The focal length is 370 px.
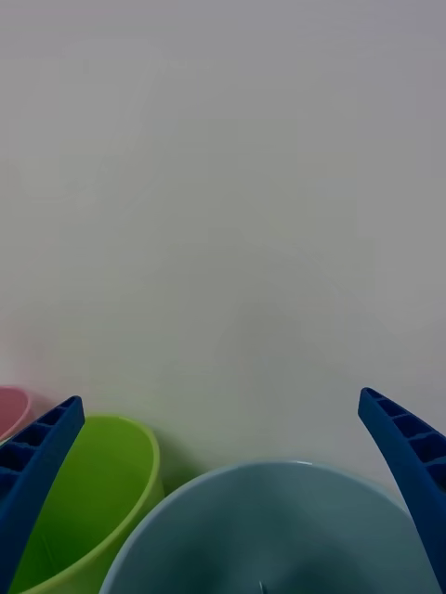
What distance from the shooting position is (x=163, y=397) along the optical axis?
0.306 m

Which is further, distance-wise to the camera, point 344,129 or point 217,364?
point 217,364

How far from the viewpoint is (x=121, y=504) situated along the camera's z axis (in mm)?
325

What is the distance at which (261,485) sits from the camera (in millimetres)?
237

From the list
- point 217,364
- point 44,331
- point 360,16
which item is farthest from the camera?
point 44,331

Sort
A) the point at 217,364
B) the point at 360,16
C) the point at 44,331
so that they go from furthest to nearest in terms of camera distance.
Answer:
the point at 44,331 > the point at 217,364 > the point at 360,16

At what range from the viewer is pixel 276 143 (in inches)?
8.02

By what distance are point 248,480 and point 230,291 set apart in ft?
0.407

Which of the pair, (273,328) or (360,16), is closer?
(360,16)

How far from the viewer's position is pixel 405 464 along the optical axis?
3.94 inches

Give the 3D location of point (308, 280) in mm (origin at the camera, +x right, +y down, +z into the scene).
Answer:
(52, -11, 216)

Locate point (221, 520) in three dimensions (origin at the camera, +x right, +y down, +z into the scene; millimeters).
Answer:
(2, 145, 238)

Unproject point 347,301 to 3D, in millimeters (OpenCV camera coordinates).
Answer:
(73, 1, 209)

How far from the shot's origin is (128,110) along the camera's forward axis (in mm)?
243

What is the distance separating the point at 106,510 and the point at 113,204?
27.1cm

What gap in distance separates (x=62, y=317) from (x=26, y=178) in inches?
4.98

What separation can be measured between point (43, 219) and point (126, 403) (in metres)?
0.179

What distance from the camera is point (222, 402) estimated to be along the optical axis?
274mm

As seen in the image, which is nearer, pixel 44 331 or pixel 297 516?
pixel 297 516

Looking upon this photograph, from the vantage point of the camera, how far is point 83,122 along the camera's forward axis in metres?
0.264

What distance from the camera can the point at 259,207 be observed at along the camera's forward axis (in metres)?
0.218

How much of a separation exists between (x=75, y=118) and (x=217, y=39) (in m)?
0.123

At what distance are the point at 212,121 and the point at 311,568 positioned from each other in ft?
0.969
